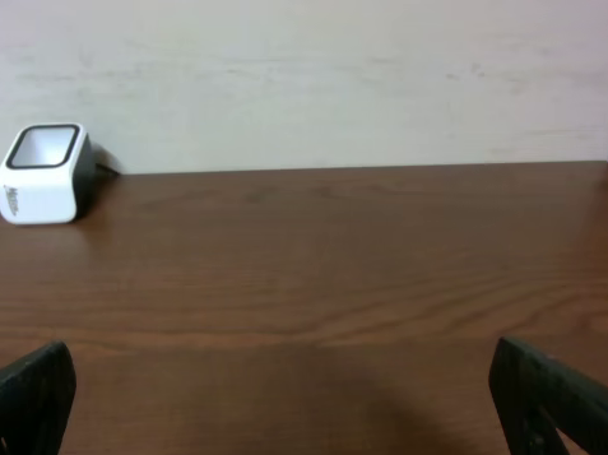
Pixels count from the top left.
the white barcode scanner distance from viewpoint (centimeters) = 45
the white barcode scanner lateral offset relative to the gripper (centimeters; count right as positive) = -26
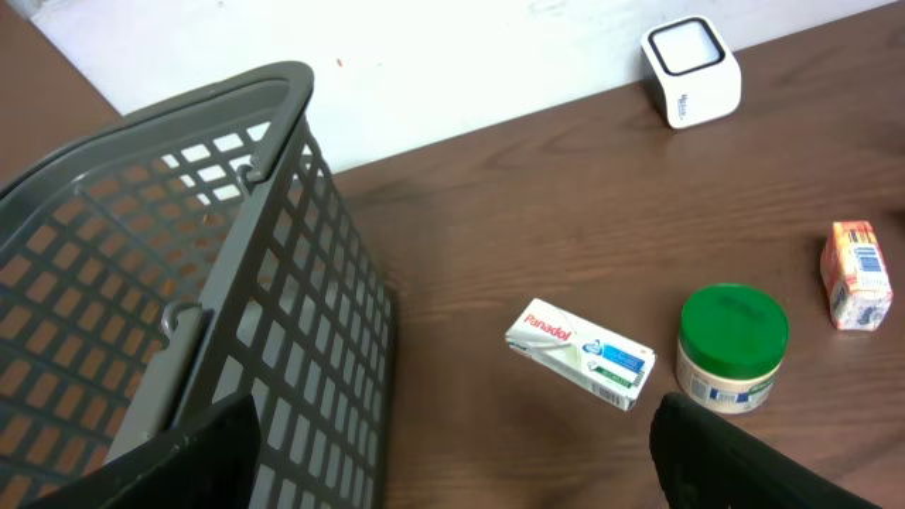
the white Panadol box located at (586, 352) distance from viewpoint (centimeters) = 39
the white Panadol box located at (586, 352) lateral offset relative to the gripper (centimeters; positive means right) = 11
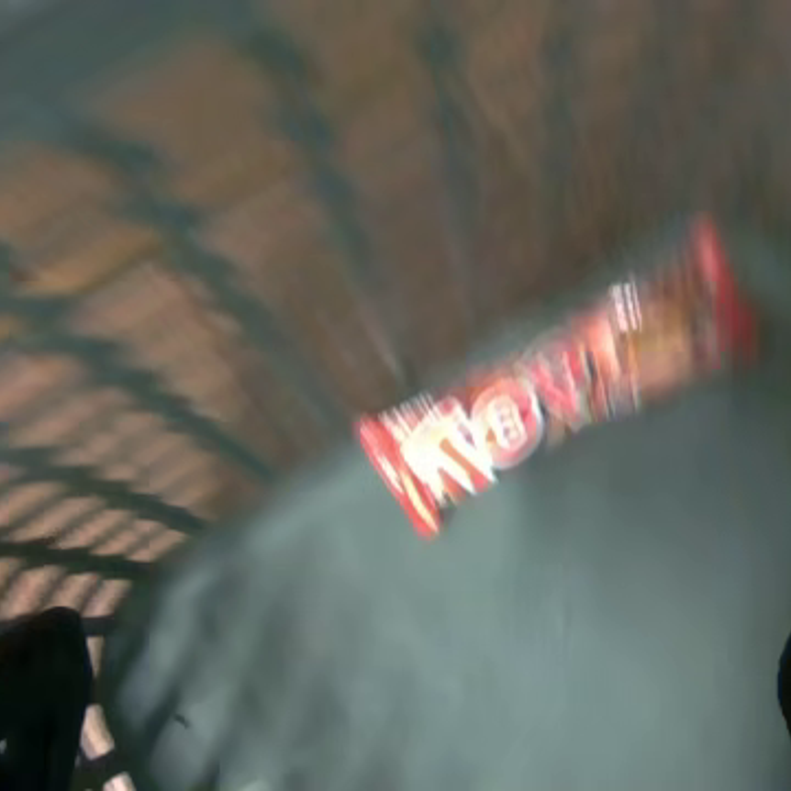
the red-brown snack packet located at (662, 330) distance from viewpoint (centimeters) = 31
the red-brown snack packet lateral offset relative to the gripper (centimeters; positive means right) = 10
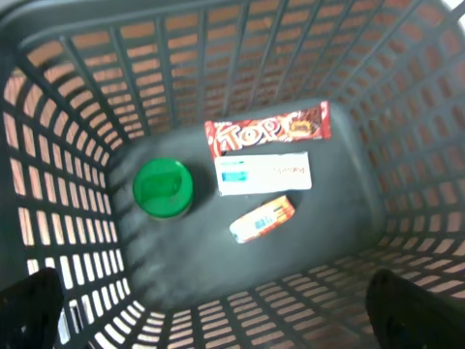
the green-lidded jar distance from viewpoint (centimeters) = 35
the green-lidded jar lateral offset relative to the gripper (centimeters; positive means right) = -5
